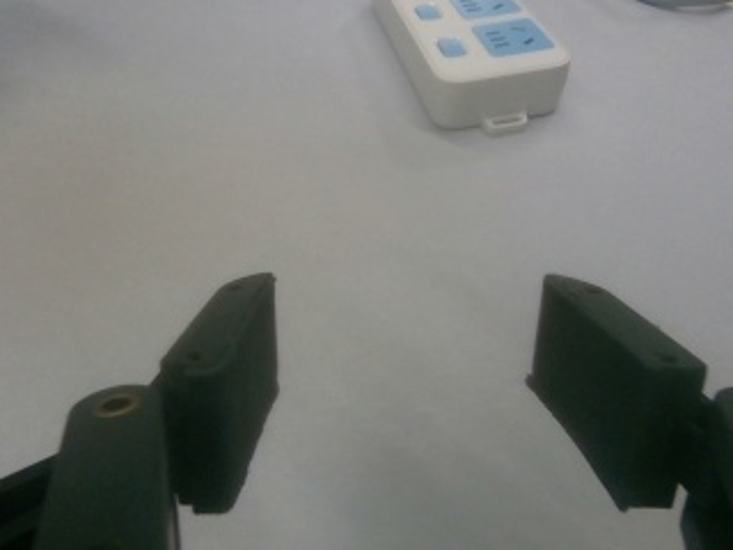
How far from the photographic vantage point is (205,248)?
218 millimetres

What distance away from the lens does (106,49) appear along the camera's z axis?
33.9 cm

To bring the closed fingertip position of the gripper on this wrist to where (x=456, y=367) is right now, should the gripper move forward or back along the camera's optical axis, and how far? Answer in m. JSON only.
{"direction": "forward", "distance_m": 0.064}

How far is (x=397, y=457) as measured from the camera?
158 mm

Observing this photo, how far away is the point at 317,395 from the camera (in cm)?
17.2

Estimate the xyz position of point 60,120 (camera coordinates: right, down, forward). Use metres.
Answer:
(-0.179, -0.090, 0.287)

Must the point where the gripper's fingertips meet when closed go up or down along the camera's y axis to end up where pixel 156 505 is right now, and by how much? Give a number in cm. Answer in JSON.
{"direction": "down", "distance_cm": 1.7}

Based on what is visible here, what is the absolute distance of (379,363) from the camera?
0.588 feet

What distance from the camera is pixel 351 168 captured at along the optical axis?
24.7cm

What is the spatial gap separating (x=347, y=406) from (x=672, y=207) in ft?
0.552

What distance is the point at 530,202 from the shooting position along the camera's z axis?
0.743 ft

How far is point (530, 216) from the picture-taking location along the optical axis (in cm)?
22.1

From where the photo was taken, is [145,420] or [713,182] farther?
[713,182]

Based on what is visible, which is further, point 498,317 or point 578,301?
point 498,317

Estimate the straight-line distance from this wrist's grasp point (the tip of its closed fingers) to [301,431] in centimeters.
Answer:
7.5

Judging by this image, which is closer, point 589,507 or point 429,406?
point 589,507

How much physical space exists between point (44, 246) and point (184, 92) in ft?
0.420

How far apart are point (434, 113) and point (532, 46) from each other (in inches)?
2.34

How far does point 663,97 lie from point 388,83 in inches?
5.99

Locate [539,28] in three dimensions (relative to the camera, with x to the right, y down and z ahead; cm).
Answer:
(9.2, -13.1, 26.4)

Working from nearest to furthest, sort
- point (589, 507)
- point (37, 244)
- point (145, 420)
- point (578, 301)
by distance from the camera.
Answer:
point (145, 420) < point (578, 301) < point (589, 507) < point (37, 244)

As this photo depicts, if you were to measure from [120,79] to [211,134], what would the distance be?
0.095 m

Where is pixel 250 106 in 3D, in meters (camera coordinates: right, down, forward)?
(-0.067, -0.097, 0.286)

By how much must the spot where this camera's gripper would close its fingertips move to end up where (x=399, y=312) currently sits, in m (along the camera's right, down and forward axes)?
(0.005, 0.008, 0.080)

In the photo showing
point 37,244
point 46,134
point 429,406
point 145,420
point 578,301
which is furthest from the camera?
point 46,134

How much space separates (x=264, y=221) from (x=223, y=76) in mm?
135

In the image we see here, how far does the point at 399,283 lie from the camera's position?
201 mm
